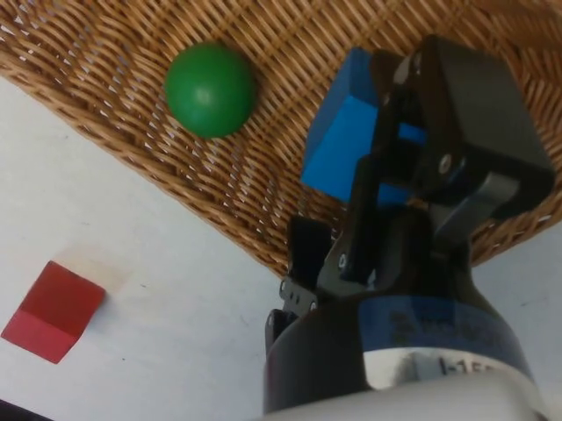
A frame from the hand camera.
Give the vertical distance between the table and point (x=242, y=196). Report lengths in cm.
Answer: 4.9cm.
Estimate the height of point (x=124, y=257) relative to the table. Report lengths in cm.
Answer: 0.0cm.
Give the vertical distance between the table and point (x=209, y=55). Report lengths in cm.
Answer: 4.1cm.
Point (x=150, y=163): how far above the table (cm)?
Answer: 6.5cm.
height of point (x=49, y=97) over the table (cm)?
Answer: 6.7cm.
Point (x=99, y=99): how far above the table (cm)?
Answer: 5.3cm.
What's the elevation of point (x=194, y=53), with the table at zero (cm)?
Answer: 4.1cm.
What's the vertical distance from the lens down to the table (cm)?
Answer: 26.8cm.
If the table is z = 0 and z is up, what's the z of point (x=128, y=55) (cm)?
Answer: 2.6cm.
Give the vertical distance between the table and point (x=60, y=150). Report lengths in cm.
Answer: 0.0cm.
